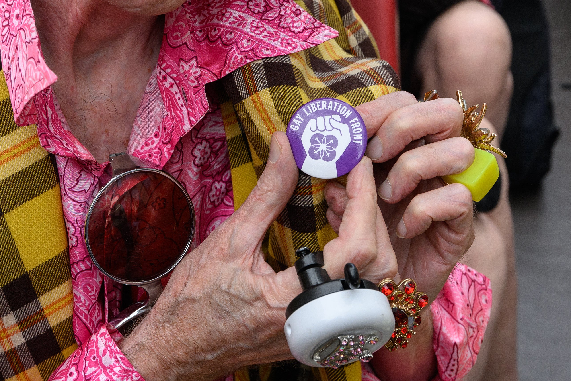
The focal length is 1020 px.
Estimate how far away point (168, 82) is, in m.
0.607
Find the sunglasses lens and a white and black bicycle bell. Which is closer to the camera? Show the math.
Sunglasses lens: pixel (139, 227), depth ≈ 57.2 cm
White and black bicycle bell: pixel (334, 315), depth ≈ 46.8 cm
Comparison: 46.8 < 57.2
Answer: white and black bicycle bell
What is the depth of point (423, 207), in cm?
51.8
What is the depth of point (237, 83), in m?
0.584
